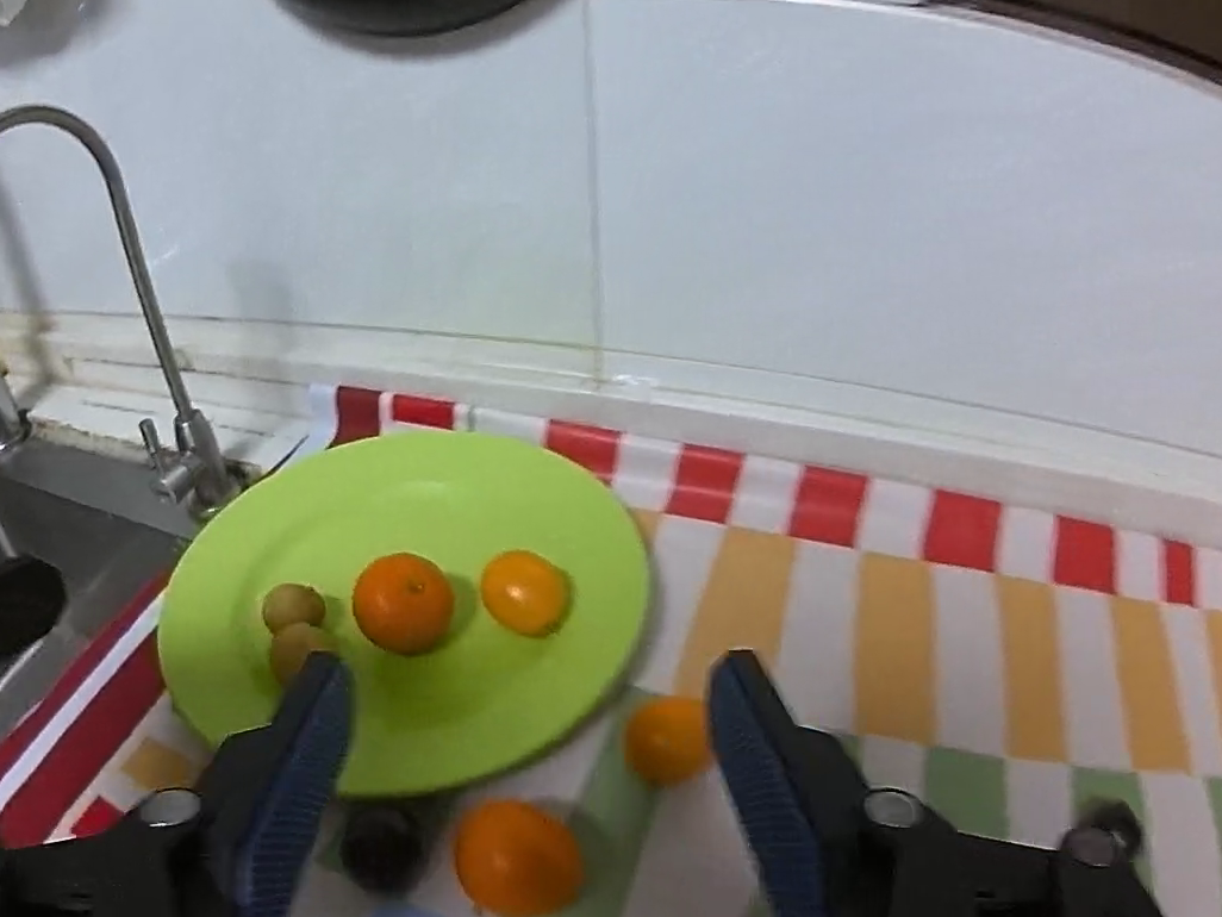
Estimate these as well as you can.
Input: What would you say the width of the big orange at [403, 596] is, in mm?
Output: 41
Input: Distance, the green plate at [469, 709] to the striped cloth at [1011, 666], in mm?
Output: 232
